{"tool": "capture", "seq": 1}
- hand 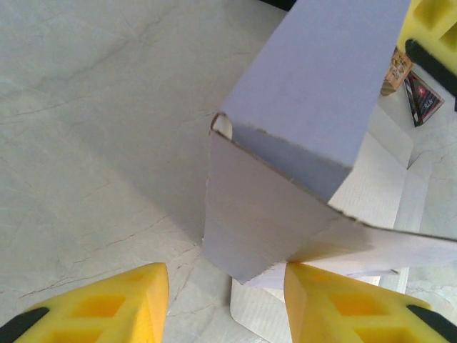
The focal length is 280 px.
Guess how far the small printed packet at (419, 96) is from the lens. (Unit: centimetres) Approximately 32.7 centimetres.
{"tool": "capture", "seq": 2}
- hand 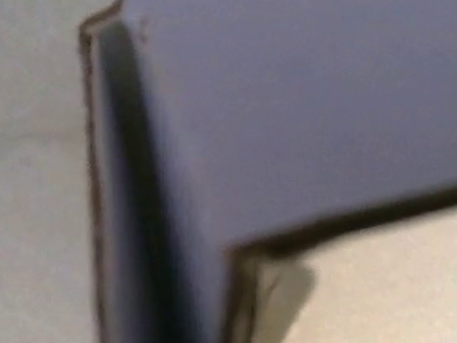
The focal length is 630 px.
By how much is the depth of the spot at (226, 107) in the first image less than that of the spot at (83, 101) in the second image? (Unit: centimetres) 14.2 centimetres.
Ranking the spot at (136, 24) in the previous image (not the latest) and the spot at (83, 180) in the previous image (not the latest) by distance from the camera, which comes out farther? The spot at (136, 24) in the previous image (not the latest).
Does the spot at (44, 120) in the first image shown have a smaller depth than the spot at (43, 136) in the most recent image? Yes.
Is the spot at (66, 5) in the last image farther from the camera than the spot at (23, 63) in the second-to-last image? Yes.
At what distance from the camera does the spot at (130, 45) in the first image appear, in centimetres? Approximately 19.6 centimetres.
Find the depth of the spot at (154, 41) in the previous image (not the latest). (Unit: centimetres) Approximately 20.5 centimetres.
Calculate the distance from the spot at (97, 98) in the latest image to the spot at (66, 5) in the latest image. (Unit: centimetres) Approximately 3.4 centimetres.
